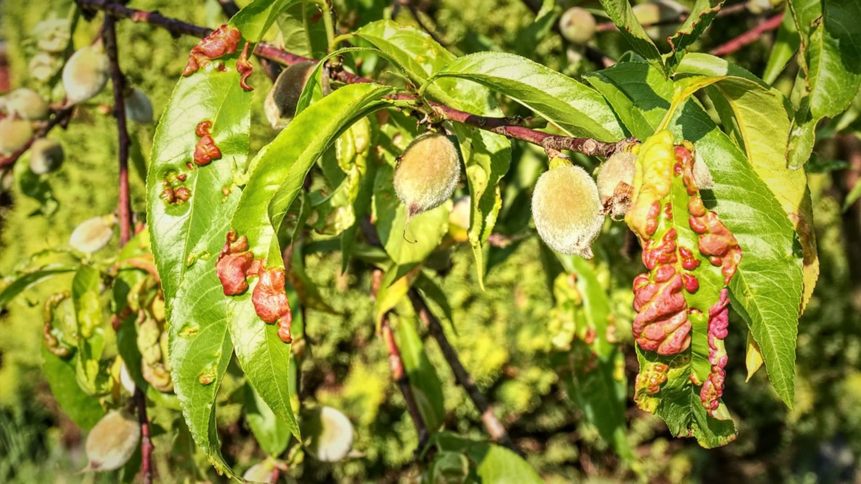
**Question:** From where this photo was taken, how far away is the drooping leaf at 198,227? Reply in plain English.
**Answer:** Around 31.3 cm.

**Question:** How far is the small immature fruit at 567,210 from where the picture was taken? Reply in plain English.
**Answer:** Somewhere near 28.4 cm.

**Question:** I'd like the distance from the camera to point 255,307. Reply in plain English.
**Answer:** Somewhere near 28.7 cm.

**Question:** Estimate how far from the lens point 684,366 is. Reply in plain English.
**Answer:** The camera is 27.2 cm from point 684,366.

